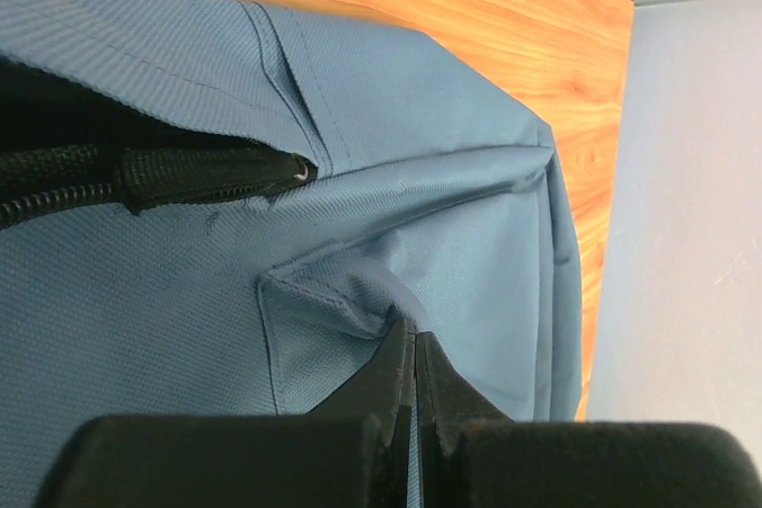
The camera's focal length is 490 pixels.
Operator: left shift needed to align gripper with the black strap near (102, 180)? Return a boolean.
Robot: True
